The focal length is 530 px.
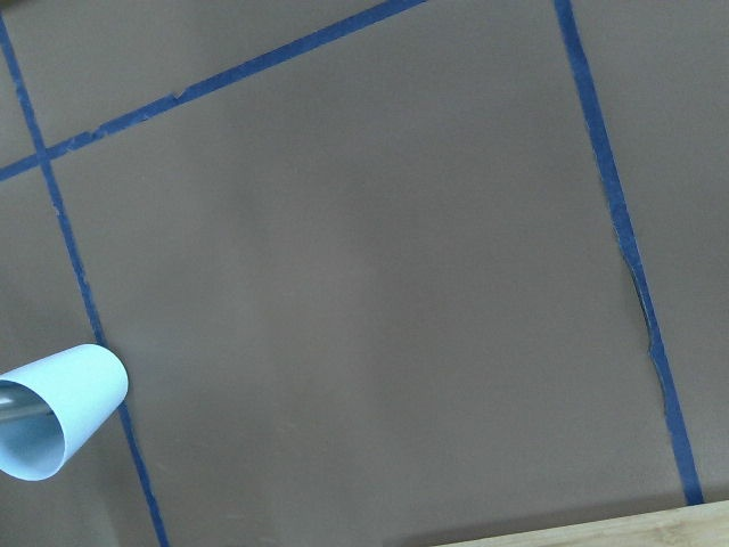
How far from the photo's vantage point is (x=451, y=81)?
33.6cm

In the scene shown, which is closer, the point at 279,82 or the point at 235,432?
the point at 279,82

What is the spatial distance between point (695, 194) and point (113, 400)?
1.384 feet

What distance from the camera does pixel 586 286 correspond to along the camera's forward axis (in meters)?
0.331

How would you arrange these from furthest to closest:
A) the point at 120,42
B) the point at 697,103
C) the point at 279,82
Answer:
the point at 120,42 > the point at 279,82 > the point at 697,103

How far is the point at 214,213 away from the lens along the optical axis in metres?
0.387

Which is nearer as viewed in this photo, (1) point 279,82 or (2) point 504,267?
(2) point 504,267

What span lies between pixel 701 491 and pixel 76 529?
1.591 feet

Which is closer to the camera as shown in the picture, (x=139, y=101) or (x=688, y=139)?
(x=688, y=139)

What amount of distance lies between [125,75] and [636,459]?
444 millimetres

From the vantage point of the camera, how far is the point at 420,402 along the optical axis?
1.201 ft

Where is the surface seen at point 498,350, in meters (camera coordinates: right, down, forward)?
(0.088, 0.052, 0.349)

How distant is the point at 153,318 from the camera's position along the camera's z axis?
0.411m

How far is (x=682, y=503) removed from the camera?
1.087 ft

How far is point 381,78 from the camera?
0.347 meters

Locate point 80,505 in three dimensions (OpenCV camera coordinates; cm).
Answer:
(-24.5, 20.1, 45.1)

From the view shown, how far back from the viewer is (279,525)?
40.5 centimetres

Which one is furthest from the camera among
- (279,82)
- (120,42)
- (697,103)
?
(120,42)

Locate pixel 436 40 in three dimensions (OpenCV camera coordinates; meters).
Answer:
(0.045, -0.147, 0.335)

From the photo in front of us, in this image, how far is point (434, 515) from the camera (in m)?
0.373

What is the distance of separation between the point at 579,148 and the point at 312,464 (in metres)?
0.286

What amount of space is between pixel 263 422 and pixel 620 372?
25.2cm

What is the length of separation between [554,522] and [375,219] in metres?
0.236
